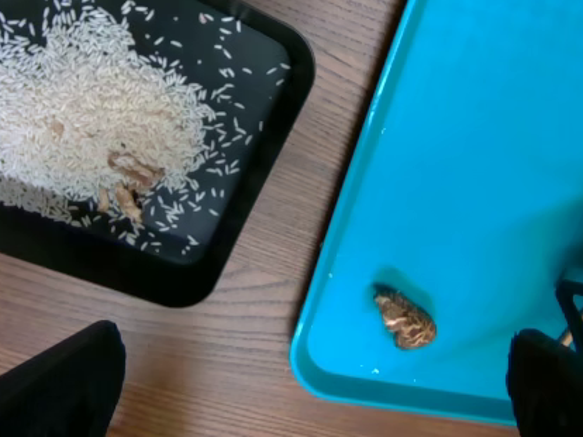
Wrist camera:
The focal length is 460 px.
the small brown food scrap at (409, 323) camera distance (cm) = 33
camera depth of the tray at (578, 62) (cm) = 32
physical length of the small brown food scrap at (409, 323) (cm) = 5
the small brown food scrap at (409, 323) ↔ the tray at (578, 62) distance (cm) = 22
